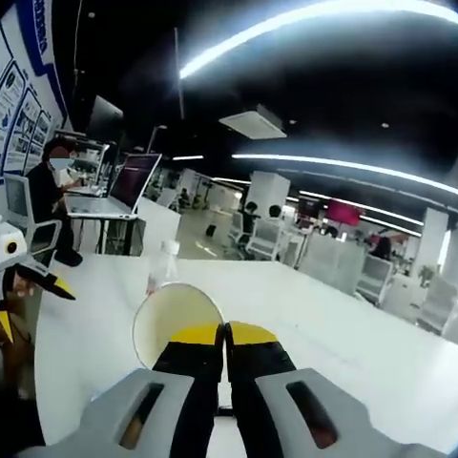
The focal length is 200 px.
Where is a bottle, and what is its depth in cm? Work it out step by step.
Position in the image: (162, 272)
Edges: (150, 266), (177, 270)
Span in the image = sqrt((177 - 150)^2 + (270 - 266)^2) = 27 px
Actual span: about 4.9 cm
Depth = focal length * actual span / span in the image = 200 * 4.9 / 27 = 36.3 cm
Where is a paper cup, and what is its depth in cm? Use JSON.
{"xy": [177, 307], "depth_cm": 13.8}
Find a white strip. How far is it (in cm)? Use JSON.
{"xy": [337, 162], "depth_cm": 365.3}
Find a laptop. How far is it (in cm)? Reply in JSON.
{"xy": [129, 186], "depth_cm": 75.2}
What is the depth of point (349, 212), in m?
2.914
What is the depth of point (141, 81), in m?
0.631
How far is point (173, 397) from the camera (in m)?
0.044
